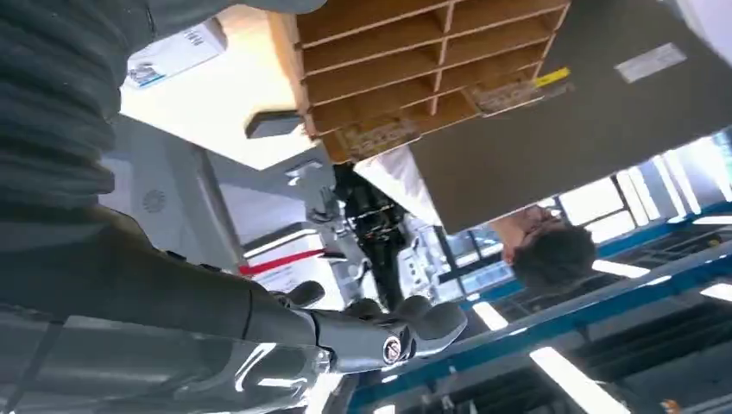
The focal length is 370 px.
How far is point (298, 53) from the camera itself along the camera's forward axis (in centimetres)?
21.5

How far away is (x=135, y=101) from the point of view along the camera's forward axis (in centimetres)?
35.7

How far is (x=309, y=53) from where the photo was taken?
0.227m

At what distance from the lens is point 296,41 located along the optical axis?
208mm

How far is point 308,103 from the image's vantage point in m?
0.248
